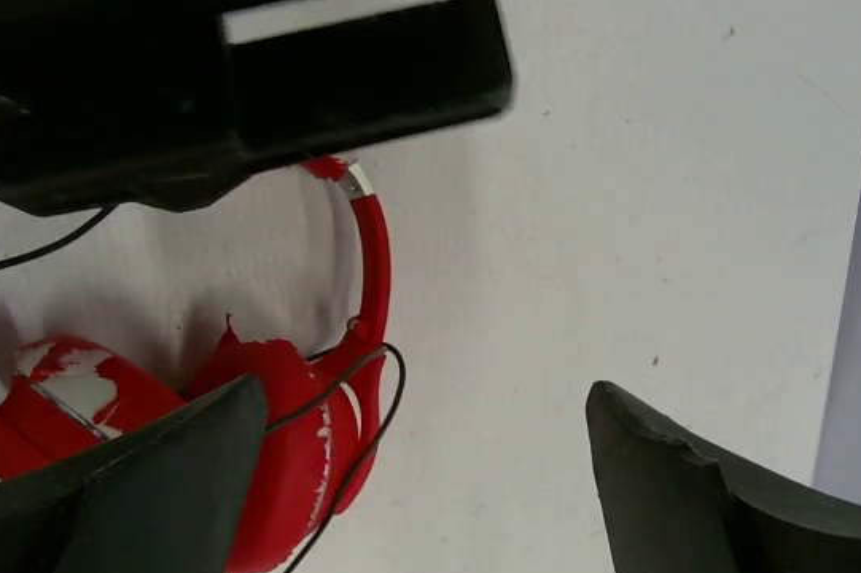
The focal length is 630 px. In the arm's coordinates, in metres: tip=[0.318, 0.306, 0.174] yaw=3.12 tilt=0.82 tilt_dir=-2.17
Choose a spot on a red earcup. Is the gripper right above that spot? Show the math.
Red earcup: pixel (303, 452)
Spot straight below the gripper: (266, 294)
Error right in the image ≈ -0.008 m (as if seen from straight overhead; perspective puts the point's pixel right of the landing spot)
Error up in the image ≈ -0.045 m
Image right, in the arm's axes = (cos(yaw), sin(yaw)) = (cos(3.12), sin(3.12)) = (-1.000, 0.022)
Image up, in the arm's axes = (-sin(yaw), cos(yaw)) = (-0.022, -1.000)
Move = error right × image right + error up × image up = -0.008 × (-1.000, 0.022) + (-0.045) × (-0.022, -1.000) = (0.009, 0.045) m
New position = tip + move = (0.318, 0.306) + (0.009, 0.045) = (0.327, 0.351) m
Length of the move = √(0.009² + 0.045²) = 0.046 m
Lined up (within 0.02 m)? 0.046 ≥ 0.02, so no
